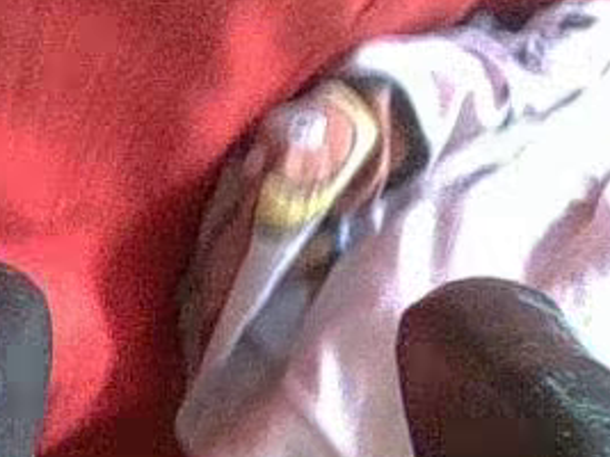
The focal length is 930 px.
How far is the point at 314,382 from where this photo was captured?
1.001ft

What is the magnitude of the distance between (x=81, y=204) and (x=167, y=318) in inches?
4.97

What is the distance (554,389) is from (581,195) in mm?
297

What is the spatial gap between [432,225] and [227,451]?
0.354 ft

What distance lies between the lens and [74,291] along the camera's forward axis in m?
0.252

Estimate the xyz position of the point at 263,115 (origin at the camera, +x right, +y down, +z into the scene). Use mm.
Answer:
(-15, -36, 301)

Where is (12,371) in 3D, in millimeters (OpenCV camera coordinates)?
(-26, 13, 80)

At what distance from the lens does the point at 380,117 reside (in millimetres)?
327

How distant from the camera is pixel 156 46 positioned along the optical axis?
192mm

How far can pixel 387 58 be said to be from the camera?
13.37 inches

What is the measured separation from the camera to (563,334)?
8.8 centimetres

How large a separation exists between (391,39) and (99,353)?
0.517 ft

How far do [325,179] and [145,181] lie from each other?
0.072 m

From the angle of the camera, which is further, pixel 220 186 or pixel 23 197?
pixel 220 186

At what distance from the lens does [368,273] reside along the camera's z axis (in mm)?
323

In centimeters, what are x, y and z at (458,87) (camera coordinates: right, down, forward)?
(5.6, -5.3, 36.3)

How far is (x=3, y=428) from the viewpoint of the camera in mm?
72

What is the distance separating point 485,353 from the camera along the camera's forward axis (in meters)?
0.088

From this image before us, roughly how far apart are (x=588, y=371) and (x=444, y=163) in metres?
0.279
